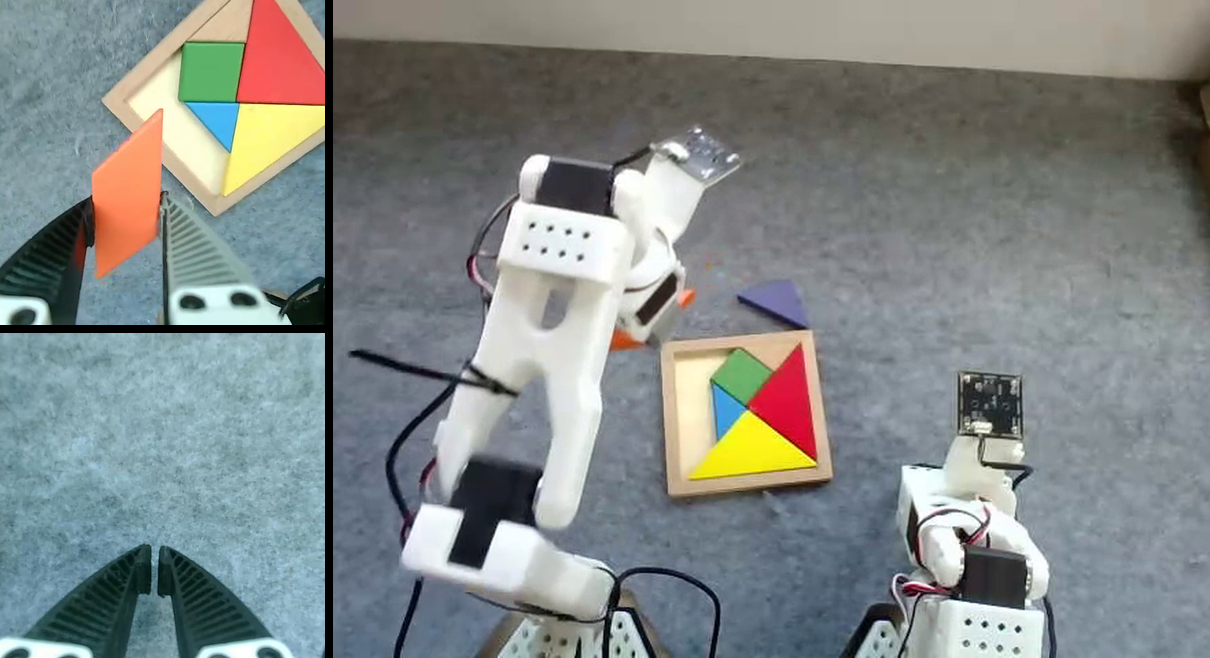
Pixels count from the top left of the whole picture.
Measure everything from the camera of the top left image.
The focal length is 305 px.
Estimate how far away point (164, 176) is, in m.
0.22
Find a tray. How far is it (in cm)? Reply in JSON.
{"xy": [122, 108], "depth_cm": 19.7}
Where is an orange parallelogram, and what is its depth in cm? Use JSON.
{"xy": [129, 192], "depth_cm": 12.6}
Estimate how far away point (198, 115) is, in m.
0.20
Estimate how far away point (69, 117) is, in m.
0.21
